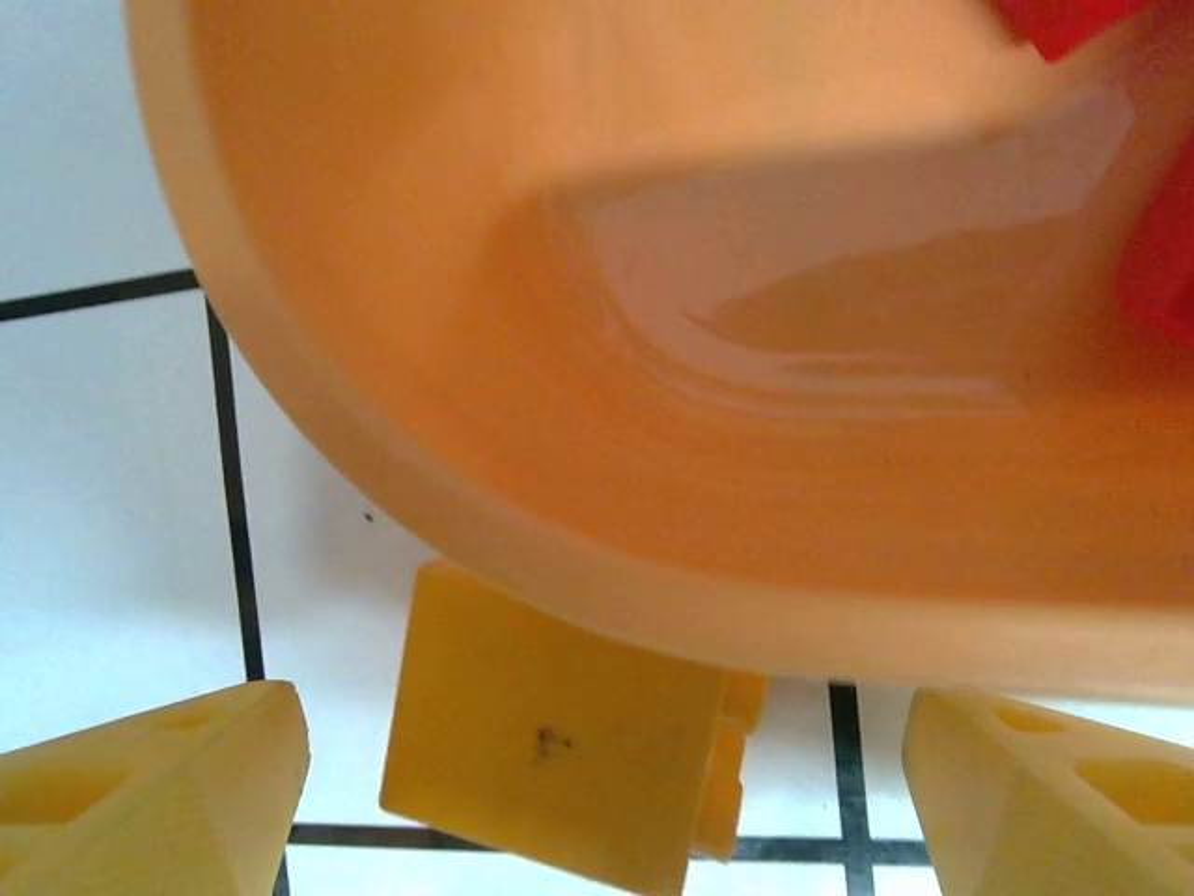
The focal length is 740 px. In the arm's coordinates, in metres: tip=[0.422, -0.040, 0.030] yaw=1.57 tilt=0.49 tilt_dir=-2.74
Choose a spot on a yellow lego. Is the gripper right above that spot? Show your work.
Yellow lego: pixel (556, 745)
Spot straight below the gripper: (604, 721)
Gap right in the image ≈ -0.004 m
Gap up in the image ≈ 0.001 m
Image right, in the arm's axes = (cos(yaw), sin(yaw)) = (cos(1.57), sin(1.57)) = (0.001, 1.000)
Image up, in the arm's axes = (-sin(yaw), cos(yaw)) = (-1.000, 0.001)
Move = gap right × image right + gap up × image up = -0.004 × (0.001, 1.000) + 0.001 × (-1.000, 0.001) = (-0.001, -0.004) m
Goal = tip + move = (0.422, -0.040) + (-0.001, -0.004) = (0.421, -0.044) m
Distance to move = √((-0.001)² + (-0.004)²) = 0.004 m
Lined up (within 0.02 m)? 0.004 < 0.02, so yes
